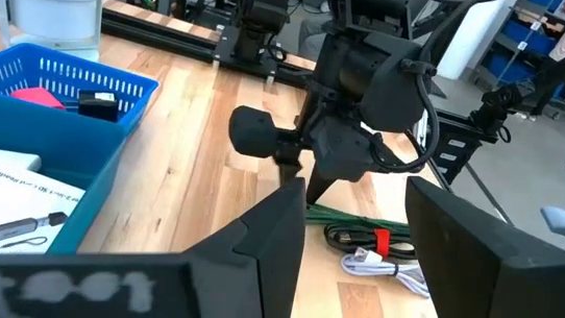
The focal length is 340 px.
Left of the end effector or right of it, where's the teal bin at [77, 142]?
Options: right | left
left
Would a 300 mm advance of the TCP along its approach vector fall short of the teal bin at [77, 142]?
Options: Yes | No
No
Determine if the end effector, advanced 500 mm along its pointing direction, would still be short of the red strap at [383, 235].
Options: No | Yes
No
